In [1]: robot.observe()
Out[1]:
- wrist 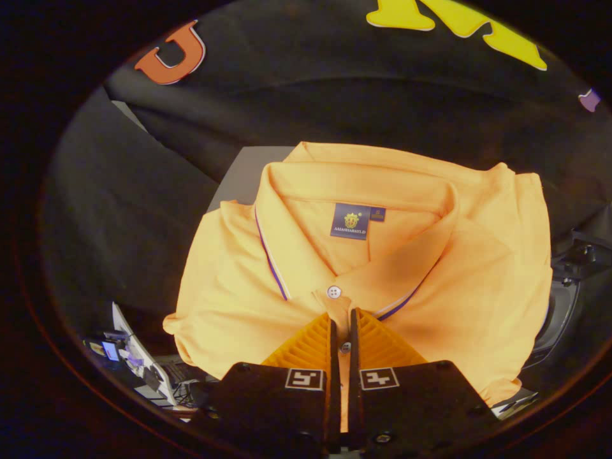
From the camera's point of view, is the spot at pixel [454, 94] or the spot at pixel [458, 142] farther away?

spot at pixel [458, 142]

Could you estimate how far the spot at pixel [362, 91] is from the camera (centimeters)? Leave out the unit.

36.5

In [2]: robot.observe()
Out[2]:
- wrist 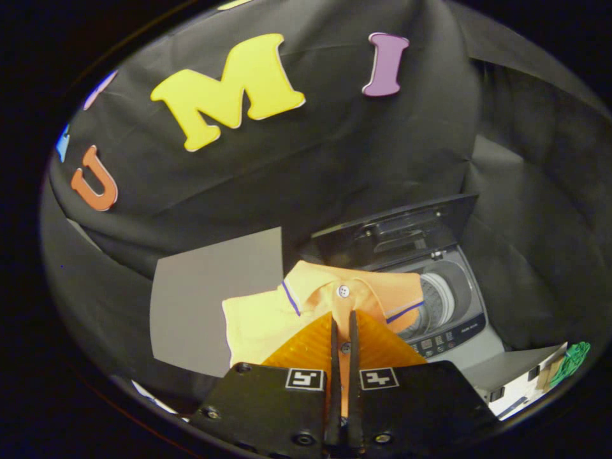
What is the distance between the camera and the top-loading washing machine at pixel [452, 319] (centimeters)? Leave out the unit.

38.4

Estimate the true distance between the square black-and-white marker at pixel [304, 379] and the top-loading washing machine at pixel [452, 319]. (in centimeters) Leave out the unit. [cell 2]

54.0

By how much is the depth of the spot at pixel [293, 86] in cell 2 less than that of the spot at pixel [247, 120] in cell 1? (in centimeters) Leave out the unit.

17.4

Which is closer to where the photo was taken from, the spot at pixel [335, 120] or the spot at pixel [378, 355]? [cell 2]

spot at pixel [378, 355]

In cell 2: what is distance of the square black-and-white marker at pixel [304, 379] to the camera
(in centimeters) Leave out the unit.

5.6

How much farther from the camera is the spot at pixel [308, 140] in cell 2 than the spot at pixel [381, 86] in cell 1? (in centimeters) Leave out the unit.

22.4

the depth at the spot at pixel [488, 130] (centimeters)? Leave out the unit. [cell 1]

31.0

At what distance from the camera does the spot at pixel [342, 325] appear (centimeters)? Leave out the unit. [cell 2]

11.6

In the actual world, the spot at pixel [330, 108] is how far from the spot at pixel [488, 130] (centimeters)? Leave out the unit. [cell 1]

44.1

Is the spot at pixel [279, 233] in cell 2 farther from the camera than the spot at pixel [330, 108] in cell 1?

No

